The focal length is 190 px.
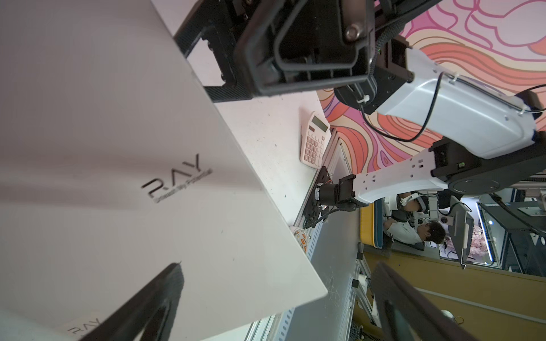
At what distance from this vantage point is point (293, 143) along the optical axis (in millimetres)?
525

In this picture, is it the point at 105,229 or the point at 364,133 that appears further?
the point at 364,133

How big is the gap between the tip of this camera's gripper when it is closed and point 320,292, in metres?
0.10

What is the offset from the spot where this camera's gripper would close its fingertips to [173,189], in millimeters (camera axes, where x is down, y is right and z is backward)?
(-40, -56, -14)

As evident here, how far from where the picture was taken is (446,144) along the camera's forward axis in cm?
32.5

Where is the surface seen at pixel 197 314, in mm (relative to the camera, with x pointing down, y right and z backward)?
(119, -66, -165)

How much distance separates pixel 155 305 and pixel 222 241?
6.0 cm

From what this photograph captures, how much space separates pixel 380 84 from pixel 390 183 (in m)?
0.25

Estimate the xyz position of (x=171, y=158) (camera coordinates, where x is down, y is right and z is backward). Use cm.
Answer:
(-0.5, -5.3, -9.9)

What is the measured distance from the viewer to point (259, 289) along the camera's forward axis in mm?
161

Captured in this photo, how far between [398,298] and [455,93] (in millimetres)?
255

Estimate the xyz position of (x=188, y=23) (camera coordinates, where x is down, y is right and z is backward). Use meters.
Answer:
(-0.079, -0.049, -0.111)

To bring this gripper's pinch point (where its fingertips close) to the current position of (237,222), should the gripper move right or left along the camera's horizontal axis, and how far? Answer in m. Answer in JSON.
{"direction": "left", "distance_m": 0.022}

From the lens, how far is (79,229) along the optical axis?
0.390 feet

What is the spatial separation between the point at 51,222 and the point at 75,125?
0.07 meters

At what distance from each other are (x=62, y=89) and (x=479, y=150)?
0.41 meters

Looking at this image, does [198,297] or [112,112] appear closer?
[112,112]

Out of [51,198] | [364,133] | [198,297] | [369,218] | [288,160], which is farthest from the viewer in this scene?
[369,218]

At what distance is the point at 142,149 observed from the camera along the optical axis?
9.6 centimetres

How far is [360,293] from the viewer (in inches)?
32.38

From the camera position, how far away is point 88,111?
0.279 ft

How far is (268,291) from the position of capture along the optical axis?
0.538ft

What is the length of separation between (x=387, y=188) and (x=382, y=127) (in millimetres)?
369

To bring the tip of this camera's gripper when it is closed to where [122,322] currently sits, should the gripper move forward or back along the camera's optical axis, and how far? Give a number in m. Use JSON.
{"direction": "back", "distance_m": 0.034}

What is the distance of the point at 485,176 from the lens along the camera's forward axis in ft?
0.90

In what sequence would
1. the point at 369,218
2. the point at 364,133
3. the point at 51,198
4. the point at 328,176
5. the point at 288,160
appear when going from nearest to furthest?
1. the point at 51,198
2. the point at 288,160
3. the point at 328,176
4. the point at 364,133
5. the point at 369,218

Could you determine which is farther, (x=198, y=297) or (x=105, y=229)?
(x=198, y=297)
